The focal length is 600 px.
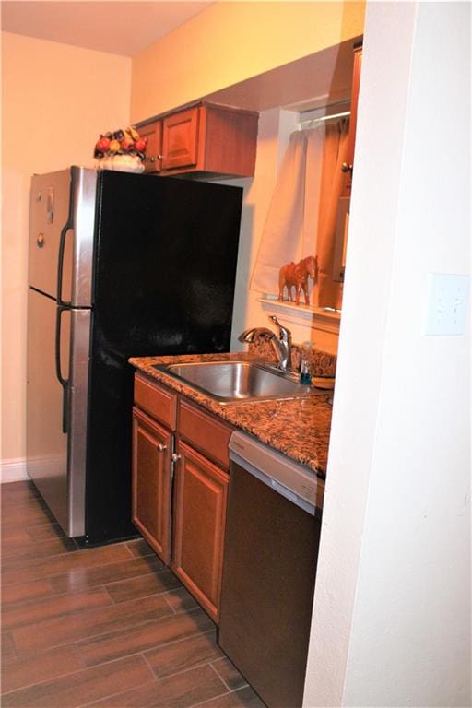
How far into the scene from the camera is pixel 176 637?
218 cm

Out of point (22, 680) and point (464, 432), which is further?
point (22, 680)

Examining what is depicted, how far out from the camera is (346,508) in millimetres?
1150

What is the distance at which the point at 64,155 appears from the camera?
131 inches

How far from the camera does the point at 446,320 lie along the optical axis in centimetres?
112

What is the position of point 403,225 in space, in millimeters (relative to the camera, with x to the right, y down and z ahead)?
(284, -218, 1013)

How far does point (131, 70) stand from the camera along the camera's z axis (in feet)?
11.0

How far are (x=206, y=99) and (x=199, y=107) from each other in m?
0.08

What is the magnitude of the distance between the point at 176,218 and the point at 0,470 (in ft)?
5.96

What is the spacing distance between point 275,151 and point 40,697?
2338 millimetres

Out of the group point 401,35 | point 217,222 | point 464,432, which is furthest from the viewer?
point 217,222

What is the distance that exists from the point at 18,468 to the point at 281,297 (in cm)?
186

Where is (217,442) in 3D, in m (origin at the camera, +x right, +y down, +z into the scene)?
(-0.06, 0.29, 1.98)

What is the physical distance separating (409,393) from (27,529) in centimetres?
236

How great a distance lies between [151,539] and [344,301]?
1747mm

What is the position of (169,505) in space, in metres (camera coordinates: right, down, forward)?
(-0.26, 0.60, 2.36)

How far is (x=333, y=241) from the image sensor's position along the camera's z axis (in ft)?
8.33

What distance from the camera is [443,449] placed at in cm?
120

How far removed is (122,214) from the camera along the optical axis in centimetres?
255

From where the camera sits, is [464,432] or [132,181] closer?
[464,432]

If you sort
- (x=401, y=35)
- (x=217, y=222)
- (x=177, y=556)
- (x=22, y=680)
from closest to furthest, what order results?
1. (x=401, y=35)
2. (x=22, y=680)
3. (x=177, y=556)
4. (x=217, y=222)

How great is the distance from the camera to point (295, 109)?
270 centimetres

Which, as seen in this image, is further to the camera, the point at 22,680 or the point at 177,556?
the point at 177,556
